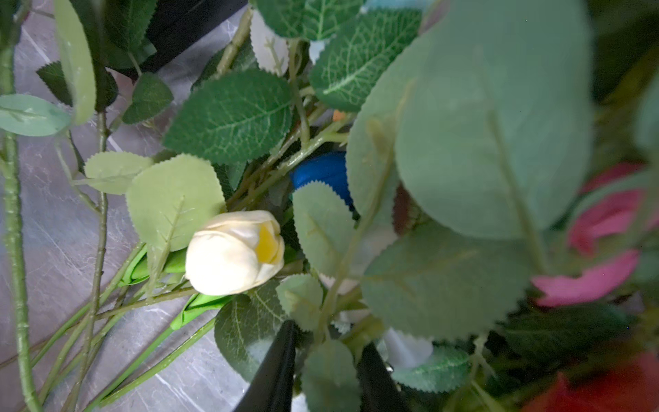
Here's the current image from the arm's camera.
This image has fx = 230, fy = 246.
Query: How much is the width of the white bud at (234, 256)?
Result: Something like 4.1 centimeters.
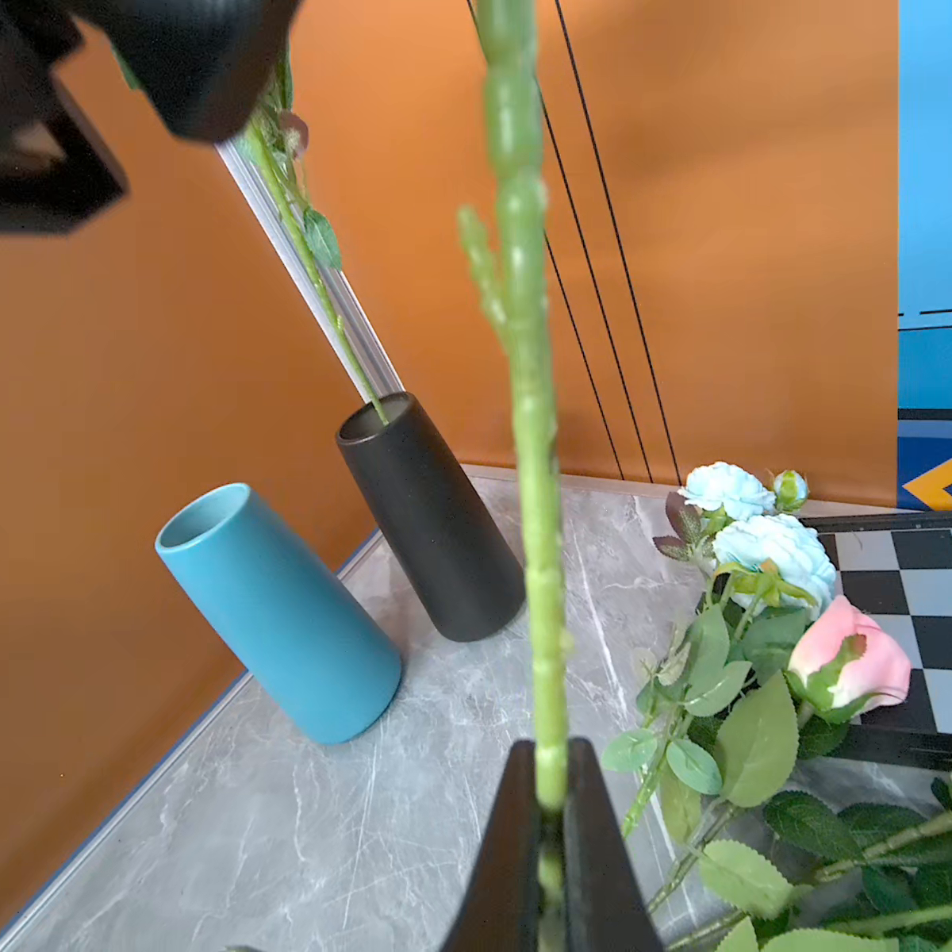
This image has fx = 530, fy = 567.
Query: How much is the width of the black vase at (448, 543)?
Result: Something like 8.0 centimeters.
